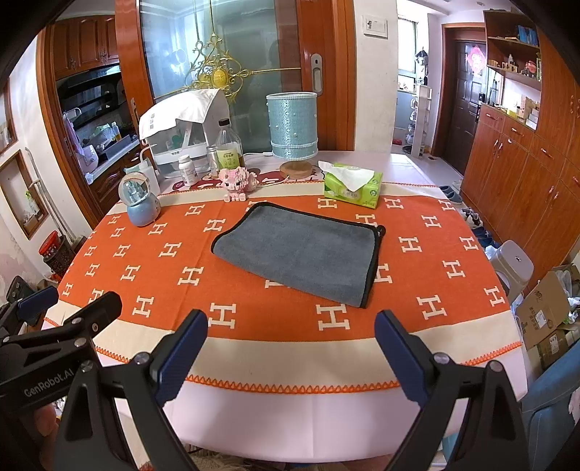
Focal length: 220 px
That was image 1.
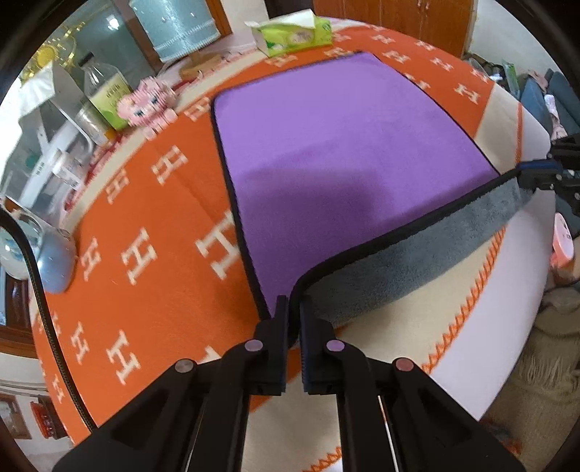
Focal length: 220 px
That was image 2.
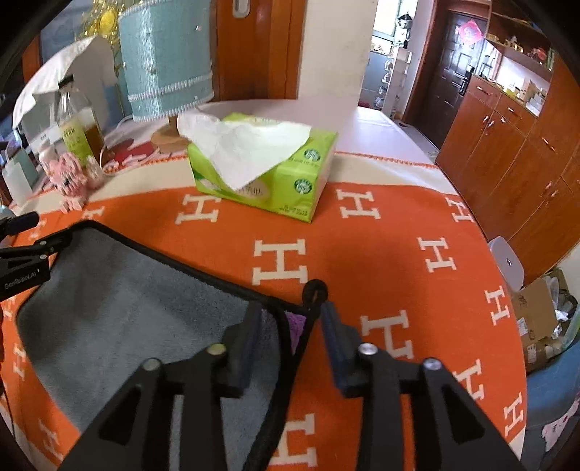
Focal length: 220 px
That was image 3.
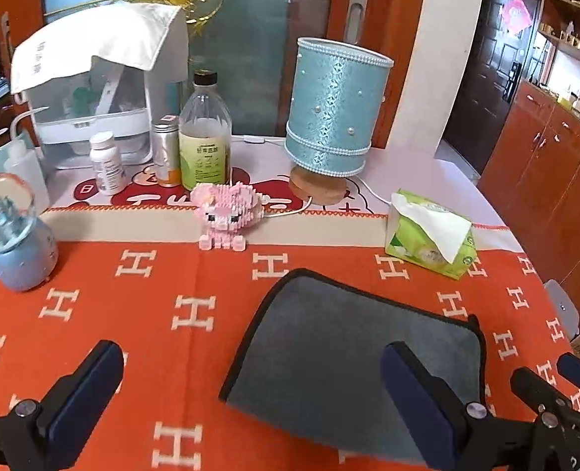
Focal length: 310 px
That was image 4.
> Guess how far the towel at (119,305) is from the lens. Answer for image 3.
Approx. 14.6 cm
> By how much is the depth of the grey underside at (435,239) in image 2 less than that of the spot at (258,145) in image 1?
70.3 cm
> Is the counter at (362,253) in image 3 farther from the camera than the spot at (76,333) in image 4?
No
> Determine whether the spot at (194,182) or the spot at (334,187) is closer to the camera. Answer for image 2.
The spot at (334,187)
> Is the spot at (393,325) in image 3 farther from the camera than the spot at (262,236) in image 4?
No
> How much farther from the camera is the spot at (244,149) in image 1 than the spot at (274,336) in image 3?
69.6 cm
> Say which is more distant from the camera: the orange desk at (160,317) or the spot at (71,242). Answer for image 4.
The spot at (71,242)
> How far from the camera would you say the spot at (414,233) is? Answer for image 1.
Approx. 43.8 cm
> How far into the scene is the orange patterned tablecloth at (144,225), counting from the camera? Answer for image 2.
Approx. 21.3 cm
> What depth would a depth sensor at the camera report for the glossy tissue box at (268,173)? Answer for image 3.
Approx. 17.5 cm
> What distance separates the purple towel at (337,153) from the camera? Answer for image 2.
Approx. 19.5 cm
